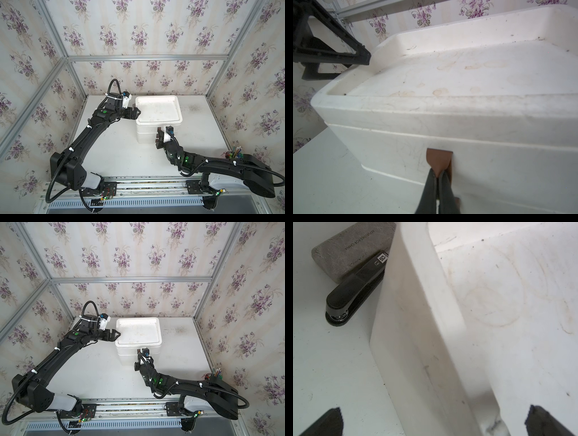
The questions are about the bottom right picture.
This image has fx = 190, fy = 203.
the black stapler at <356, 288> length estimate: 5.9 inches.
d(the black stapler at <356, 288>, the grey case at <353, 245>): 3.5 inches.
